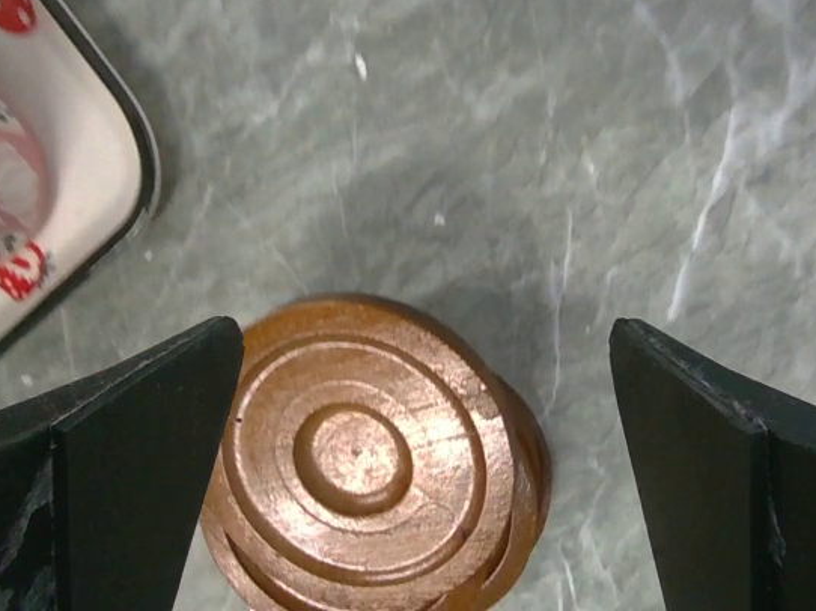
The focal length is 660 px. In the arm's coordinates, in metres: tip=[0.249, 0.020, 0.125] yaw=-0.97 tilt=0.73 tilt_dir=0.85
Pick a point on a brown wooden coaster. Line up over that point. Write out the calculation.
Brown wooden coaster: at (377, 509)
Spot straight below the gripper: (498, 246)
Error right in the picture ≈ -0.029 m
Error up in the picture ≈ -0.078 m
Picture right, in the arm's axes = (cos(yaw), sin(yaw)) = (cos(-0.97), sin(-0.97)) = (0.565, -0.825)
Picture up, in the arm's axes = (-sin(yaw), cos(yaw)) = (0.825, 0.565)
Move = error right × picture right + error up × picture up = -0.029 × (0.565, -0.825) + (-0.078) × (0.825, 0.565) = (-0.081, -0.020) m
Target = tip + move = (0.249, 0.020) + (-0.081, -0.020) = (0.168, 0.000) m
Distance to move = √((-0.081)² + (-0.020)²) = 0.083 m
Lined up before the move (within 0.02 m)? 0.083 ≥ 0.02, so no
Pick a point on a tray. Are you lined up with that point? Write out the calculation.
Tray: at (44, 68)
Spot straight below the gripper: (498, 246)
Error right in the picture ≈ -0.196 m
Error up in the picture ≈ 0.073 m
Picture right, in the arm's axes = (cos(yaw), sin(yaw)) = (cos(-0.97), sin(-0.97)) = (0.565, -0.825)
Picture up, in the arm's axes = (-sin(yaw), cos(yaw)) = (0.825, 0.565)
Move = error right × picture right + error up × picture up = -0.196 × (0.565, -0.825) + 0.073 × (0.825, 0.565) = (-0.051, 0.203) m
Target = tip + move = (0.249, 0.020) + (-0.051, 0.203) = (0.198, 0.223) m
Distance to move = √((-0.051)² + 0.203²) = 0.209 m
Lined up (within 0.02 m)? 0.209 ≥ 0.02, so no
